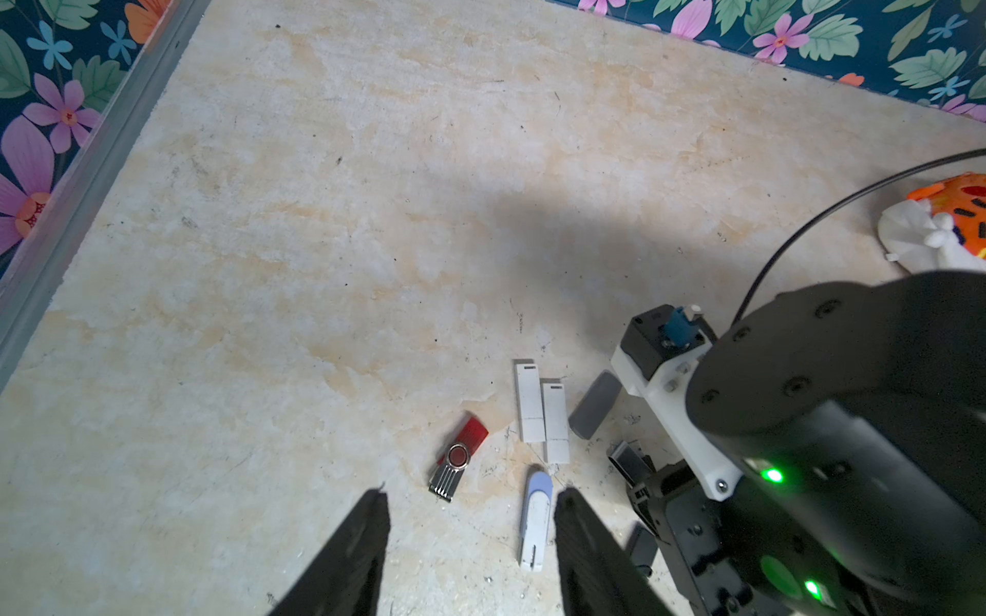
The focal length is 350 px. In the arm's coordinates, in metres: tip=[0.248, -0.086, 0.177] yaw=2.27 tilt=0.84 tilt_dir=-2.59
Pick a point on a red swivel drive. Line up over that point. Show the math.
Red swivel drive: pixel (459, 459)
Spot straight below the gripper: (443, 469)
Gap right in the image ≈ 0.010 m
Gap up in the image ≈ 0.006 m
Image right, in the arm's axes = (cos(yaw), sin(yaw)) = (cos(2.27), sin(2.27)) = (-0.644, 0.765)
Image up, in the arm's axes = (-sin(yaw), cos(yaw)) = (-0.765, -0.644)
Move = gap right · image right + gap up · image up = 0.010 · (-0.644, 0.765) + 0.006 · (-0.765, -0.644) = (-0.011, 0.004) m
New position = tip + move = (0.248, -0.086) + (-0.011, 0.004) = (0.237, -0.082) m
Length of the move = √((-0.011)² + 0.004²) = 0.012 m
Lined up before the move (within 0.02 m)? 0.012 < 0.02, so yes
